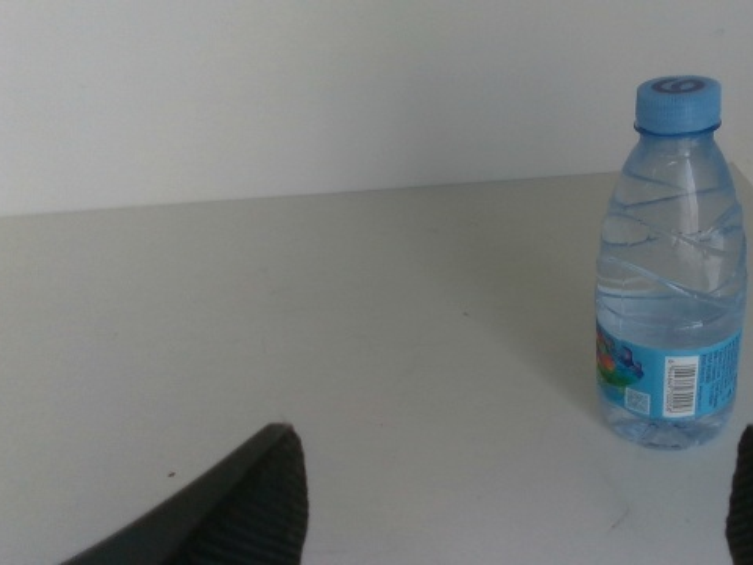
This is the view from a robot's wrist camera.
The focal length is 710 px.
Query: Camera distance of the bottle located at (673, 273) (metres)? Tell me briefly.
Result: Seen from the camera, the bottle located at (673, 273) lies at a depth of 0.297 m.
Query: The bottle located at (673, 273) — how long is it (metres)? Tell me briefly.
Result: The longest visible dimension of the bottle located at (673, 273) is 0.169 m.
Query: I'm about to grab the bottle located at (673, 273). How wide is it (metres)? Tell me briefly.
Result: The real width of the bottle located at (673, 273) is roughly 0.062 m.
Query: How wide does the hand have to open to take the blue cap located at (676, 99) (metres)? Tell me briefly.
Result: Width-wise, the blue cap located at (676, 99) comes in at 0.030 m.
